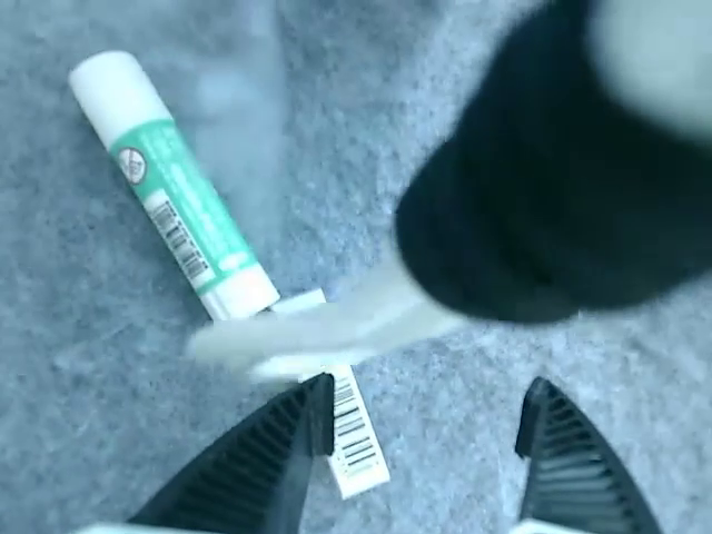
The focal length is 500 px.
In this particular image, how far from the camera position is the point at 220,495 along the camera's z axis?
0.262 feet

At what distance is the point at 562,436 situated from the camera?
3.86 inches

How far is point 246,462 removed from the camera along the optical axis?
0.283ft

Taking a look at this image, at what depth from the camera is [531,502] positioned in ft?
0.27

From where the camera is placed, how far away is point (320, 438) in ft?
0.37

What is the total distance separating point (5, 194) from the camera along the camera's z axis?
0.14m

